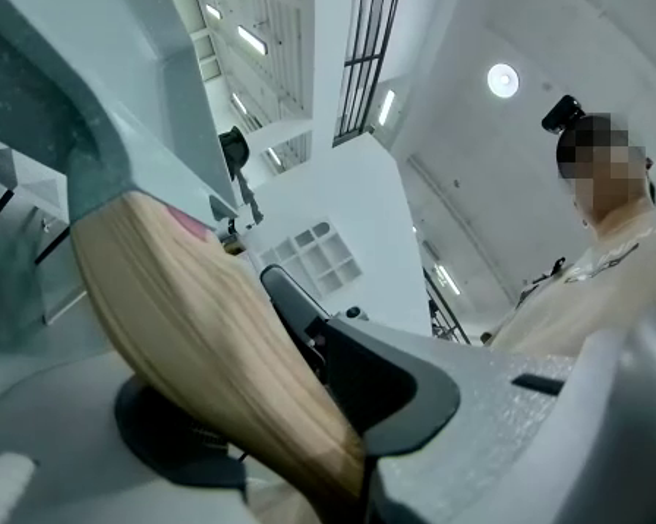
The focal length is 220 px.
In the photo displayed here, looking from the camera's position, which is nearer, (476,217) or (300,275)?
(300,275)

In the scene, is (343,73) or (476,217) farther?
(476,217)

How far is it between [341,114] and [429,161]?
3.178 metres

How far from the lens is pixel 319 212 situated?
3.240 m

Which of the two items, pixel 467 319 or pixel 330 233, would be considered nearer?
pixel 330 233

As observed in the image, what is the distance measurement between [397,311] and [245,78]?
5990mm

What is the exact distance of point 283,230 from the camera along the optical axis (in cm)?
309.0

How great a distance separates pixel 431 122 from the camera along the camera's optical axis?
4.361 meters

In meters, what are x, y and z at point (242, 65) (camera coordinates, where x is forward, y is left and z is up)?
(3.612, 1.891, 4.565)

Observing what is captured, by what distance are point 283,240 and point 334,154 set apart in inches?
70.38

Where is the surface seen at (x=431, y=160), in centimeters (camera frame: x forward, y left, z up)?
(509.7, -271.8, 248.2)

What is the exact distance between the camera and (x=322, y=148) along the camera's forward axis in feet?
11.119

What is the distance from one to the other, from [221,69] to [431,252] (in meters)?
8.791

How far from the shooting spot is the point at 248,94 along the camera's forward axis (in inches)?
178.72

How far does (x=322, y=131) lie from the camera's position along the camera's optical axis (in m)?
2.991

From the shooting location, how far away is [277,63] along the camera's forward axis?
2.720 m

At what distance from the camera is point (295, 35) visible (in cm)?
195.0
